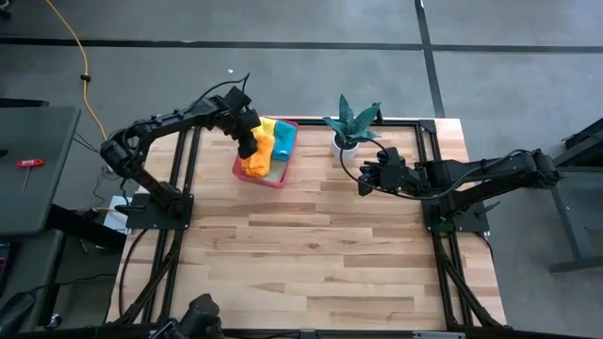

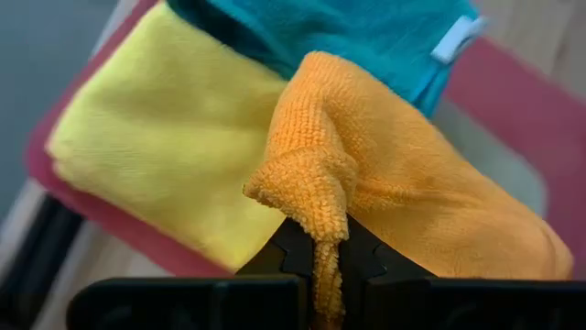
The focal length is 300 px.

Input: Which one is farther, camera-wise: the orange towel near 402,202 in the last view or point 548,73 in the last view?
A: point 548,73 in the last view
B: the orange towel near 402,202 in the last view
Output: A
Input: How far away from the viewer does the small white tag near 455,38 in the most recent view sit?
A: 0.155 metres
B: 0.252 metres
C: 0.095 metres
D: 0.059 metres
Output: A
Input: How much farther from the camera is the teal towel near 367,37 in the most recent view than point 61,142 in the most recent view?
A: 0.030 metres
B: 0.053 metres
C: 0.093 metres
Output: A
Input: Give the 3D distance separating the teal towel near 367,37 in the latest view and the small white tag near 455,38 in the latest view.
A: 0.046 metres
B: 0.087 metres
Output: A
